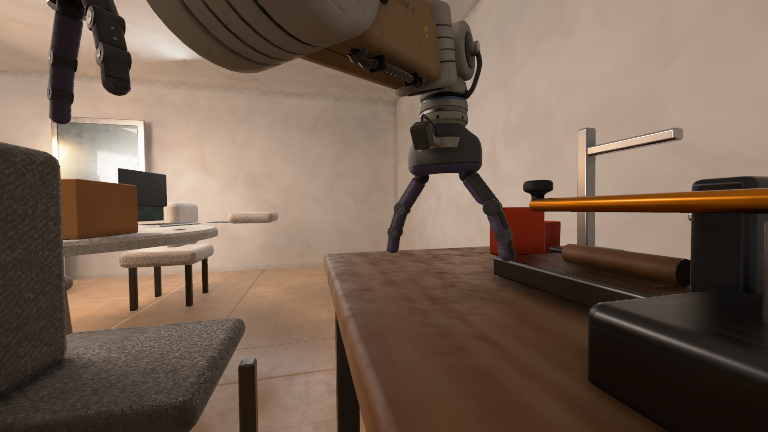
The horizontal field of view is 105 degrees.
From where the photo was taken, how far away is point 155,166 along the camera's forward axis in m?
4.10

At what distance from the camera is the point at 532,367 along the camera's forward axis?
0.20 metres

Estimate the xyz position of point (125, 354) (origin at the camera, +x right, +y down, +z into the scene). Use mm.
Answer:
(-721, 387, 830)

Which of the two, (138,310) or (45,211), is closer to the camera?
(45,211)

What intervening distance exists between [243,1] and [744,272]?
0.34 meters

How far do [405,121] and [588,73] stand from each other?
310.7 centimetres

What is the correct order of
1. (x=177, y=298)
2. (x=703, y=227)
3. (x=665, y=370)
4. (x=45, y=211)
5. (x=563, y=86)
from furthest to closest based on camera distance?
(x=177, y=298) > (x=563, y=86) > (x=45, y=211) > (x=703, y=227) > (x=665, y=370)

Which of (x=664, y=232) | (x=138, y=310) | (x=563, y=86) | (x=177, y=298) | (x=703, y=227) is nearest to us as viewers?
(x=703, y=227)

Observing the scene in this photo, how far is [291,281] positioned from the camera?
3.68 m

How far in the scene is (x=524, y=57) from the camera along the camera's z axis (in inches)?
79.42

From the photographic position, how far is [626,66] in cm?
137.4

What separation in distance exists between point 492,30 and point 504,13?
155 millimetres

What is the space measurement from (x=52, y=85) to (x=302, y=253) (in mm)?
4455

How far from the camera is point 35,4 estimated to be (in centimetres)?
252.1

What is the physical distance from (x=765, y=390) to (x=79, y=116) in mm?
5740

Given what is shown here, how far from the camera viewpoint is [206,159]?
4.25m

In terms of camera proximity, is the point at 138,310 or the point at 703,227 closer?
the point at 703,227

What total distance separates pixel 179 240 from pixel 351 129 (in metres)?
3.59

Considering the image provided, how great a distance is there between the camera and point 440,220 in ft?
11.00

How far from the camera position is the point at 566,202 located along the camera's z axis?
260mm

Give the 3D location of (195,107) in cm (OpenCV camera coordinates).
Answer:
(-266.2, -153.3, 419.9)

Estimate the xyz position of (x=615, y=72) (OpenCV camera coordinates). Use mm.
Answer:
(1109, -687, 1424)

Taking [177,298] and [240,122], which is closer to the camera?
[177,298]
